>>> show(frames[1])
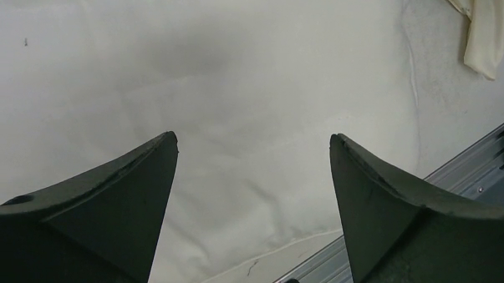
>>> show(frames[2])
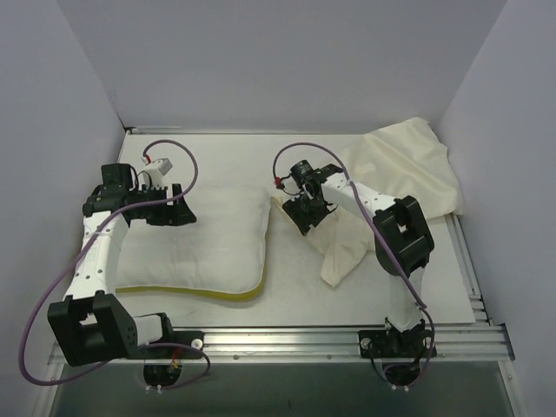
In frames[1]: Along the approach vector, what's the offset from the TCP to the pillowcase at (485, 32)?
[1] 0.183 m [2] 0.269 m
2

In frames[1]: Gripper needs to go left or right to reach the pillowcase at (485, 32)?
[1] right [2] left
1

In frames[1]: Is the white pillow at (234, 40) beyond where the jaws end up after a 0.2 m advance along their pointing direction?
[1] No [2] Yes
1

